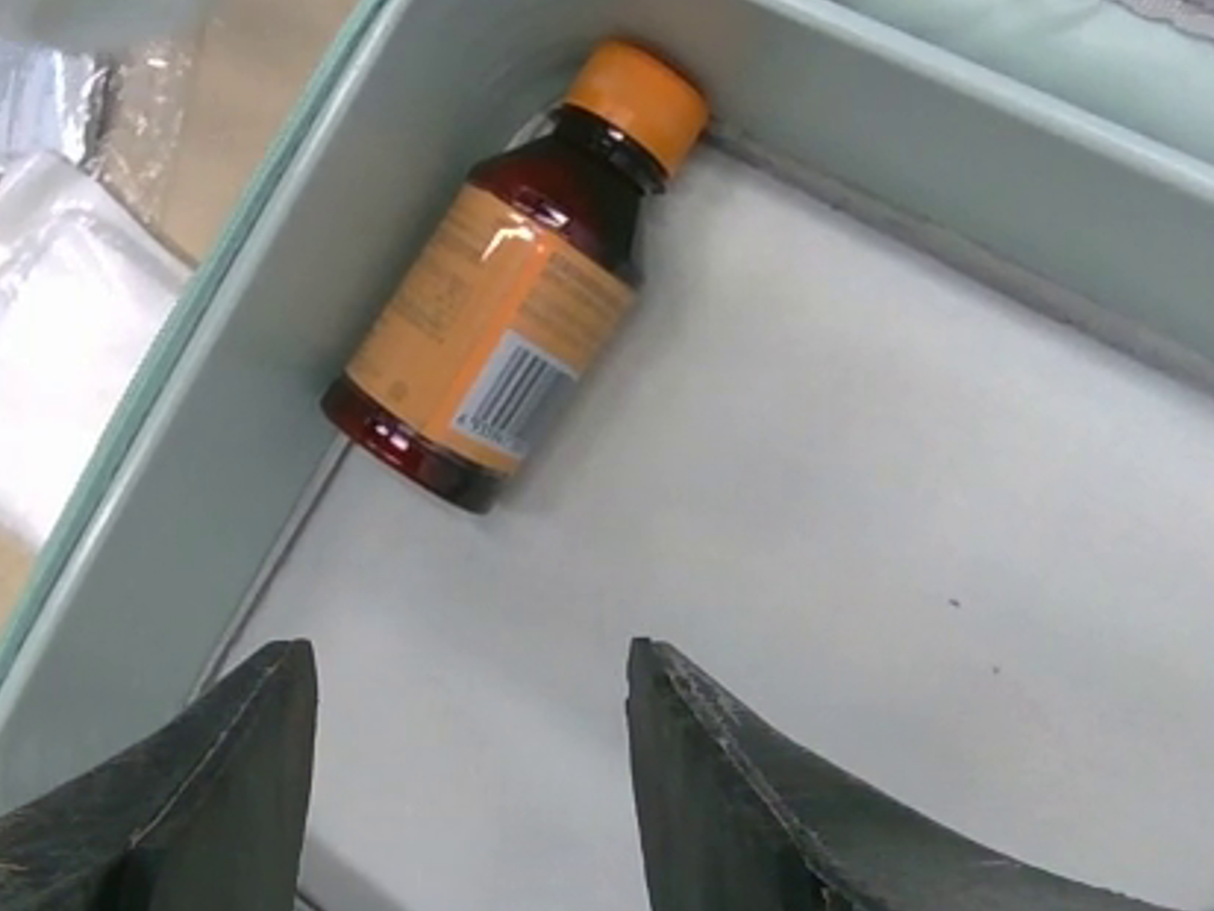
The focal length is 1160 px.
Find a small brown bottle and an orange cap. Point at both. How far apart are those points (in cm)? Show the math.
Small brown bottle: pixel (515, 298), depth ≈ 23.3 cm
Orange cap: pixel (624, 86), depth ≈ 23.4 cm
Gap in the image plane ≈ 4.9 cm
Depth gap = 23.4 - 23.3 = 0.1 cm
Total distance = √(gap in the image plane² + depth gap²) = √(4.9² + 0.1²) = 4.9 cm
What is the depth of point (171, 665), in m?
0.274
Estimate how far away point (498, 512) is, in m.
0.273
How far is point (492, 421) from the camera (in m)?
0.239
